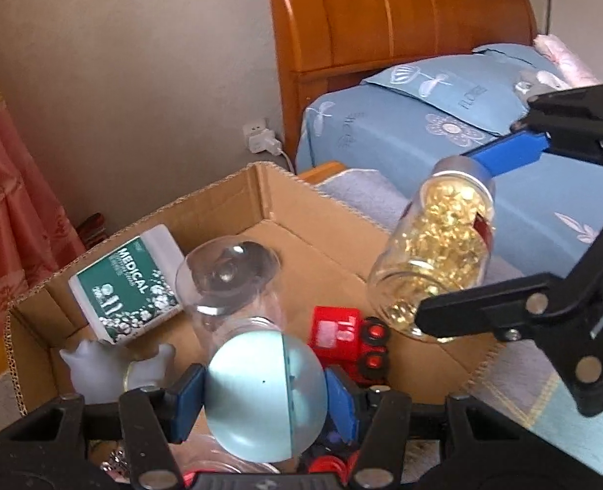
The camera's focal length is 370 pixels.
* **the surface at [342, 64] observed depth:** 36.6 inches
* **the surface at [16, 312] z distance from camera:** 8.3 inches
* **the surface at [270, 413] z-depth:** 4.9 inches
* **Distance (the surface at [342, 64], the surface at [16, 312]):** 38.0 inches
* **depth of the surface at [239, 383]:** 5.0 inches
* **Euclidean distance the surface at [239, 383] to the surface at [270, 413]:** 0.6 inches
* **true distance the surface at [434, 215] to the surface at [462, 91]:** 33.6 inches
